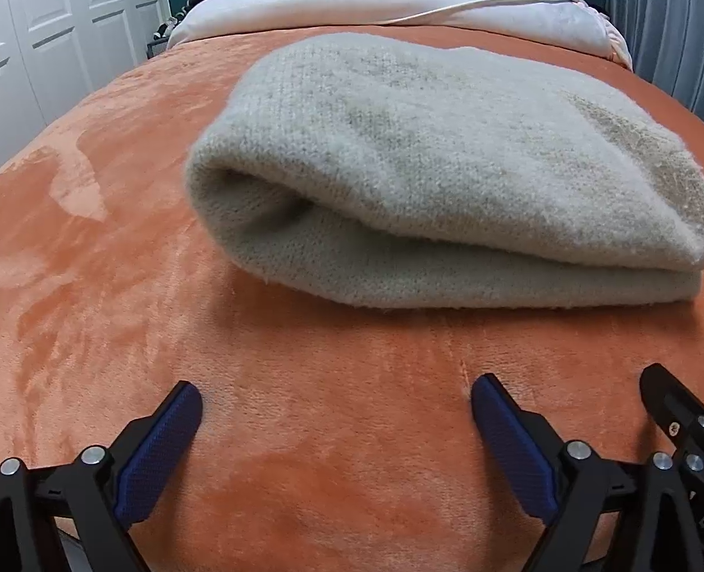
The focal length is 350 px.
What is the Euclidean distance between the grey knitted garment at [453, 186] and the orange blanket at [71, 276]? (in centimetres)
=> ~18.9 cm
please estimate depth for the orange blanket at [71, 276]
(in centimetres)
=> ~14.1 cm
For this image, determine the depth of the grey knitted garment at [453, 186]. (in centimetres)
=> ~10.0 cm
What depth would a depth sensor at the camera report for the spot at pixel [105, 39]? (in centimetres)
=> ~95.4 cm
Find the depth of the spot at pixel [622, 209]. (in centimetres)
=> ~10.1 cm
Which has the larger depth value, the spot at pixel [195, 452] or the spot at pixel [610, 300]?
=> The spot at pixel [610, 300]
